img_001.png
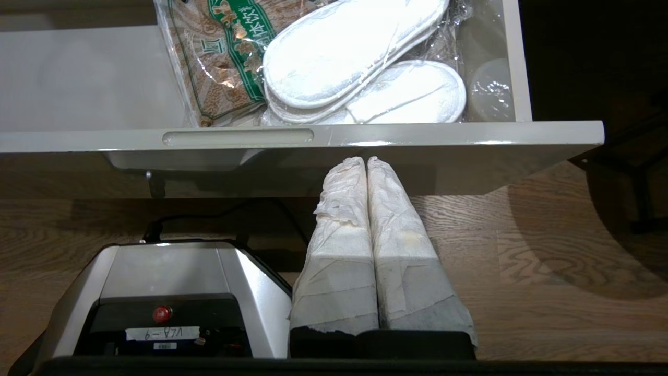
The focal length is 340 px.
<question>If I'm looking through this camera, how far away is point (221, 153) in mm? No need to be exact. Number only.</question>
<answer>268</answer>
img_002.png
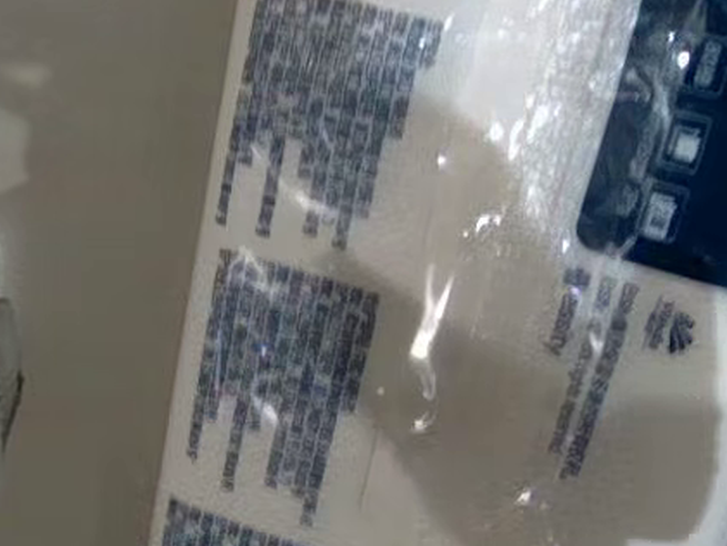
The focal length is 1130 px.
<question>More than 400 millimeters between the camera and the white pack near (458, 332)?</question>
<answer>Nope.</answer>
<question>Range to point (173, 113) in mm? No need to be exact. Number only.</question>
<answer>236</answer>
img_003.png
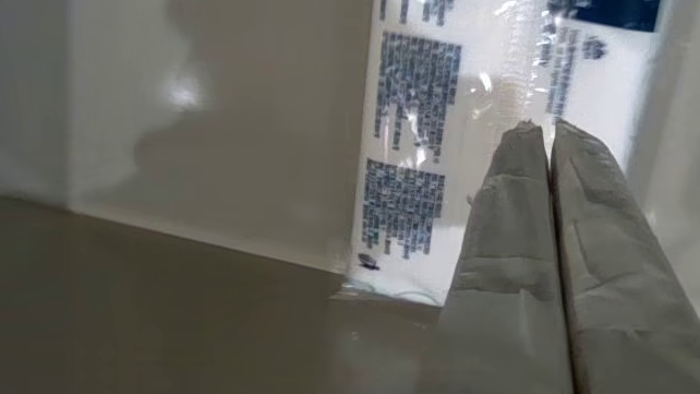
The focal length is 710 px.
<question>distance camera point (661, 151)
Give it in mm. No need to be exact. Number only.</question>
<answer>291</answer>
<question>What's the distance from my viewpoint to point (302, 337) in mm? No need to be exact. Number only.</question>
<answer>297</answer>
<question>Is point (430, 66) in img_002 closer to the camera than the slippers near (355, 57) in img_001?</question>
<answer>Yep.</answer>
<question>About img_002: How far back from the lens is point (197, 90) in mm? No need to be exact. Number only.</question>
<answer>234</answer>
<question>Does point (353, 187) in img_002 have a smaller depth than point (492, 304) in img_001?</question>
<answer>Yep.</answer>
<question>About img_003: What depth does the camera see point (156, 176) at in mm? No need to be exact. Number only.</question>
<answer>356</answer>
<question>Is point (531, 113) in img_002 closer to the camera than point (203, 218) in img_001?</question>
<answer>Yep.</answer>
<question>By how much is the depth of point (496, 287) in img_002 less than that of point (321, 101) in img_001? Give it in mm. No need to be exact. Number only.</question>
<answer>233</answer>
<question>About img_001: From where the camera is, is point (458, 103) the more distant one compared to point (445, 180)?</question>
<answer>Yep.</answer>
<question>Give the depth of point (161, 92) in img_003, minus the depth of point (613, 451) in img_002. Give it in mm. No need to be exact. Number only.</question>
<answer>148</answer>
